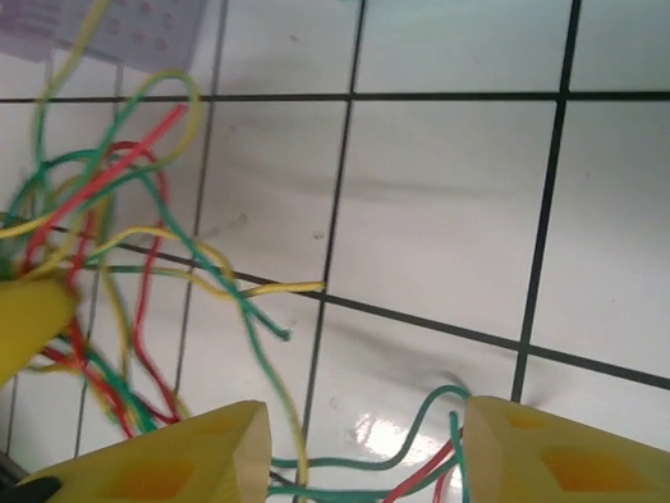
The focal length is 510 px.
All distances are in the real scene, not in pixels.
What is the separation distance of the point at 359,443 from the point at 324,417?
0.023m

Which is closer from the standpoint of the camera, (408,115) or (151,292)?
(408,115)

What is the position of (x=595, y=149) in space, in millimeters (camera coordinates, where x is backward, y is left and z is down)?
(-184, -98, -38)

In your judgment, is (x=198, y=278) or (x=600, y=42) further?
(x=198, y=278)

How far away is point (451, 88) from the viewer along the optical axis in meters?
0.217

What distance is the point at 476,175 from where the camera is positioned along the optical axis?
0.210 meters

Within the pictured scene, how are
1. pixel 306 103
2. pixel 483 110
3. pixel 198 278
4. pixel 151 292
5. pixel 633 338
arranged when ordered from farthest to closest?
pixel 151 292 → pixel 198 278 → pixel 306 103 → pixel 483 110 → pixel 633 338

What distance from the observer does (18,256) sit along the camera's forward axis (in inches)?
7.22

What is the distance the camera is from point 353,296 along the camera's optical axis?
0.245m

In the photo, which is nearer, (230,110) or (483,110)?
(483,110)

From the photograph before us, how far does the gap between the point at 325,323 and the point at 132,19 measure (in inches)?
7.60

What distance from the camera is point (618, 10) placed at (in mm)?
180

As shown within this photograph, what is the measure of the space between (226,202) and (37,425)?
268mm

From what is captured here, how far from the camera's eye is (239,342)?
11.31 inches

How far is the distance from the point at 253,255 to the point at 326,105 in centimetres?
9.0

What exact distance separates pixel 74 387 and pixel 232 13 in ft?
0.943

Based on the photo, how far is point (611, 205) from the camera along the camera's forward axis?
181mm

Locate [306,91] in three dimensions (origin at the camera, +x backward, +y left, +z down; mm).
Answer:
(-263, 15, -84)

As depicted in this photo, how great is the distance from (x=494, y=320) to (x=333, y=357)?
0.274ft

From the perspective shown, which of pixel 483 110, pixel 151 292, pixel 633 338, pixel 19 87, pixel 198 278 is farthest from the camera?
pixel 19 87

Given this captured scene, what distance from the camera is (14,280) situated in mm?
177

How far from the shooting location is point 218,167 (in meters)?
0.299

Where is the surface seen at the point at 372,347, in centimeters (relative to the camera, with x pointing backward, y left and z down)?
(-23.8, -1.8, 4.5)
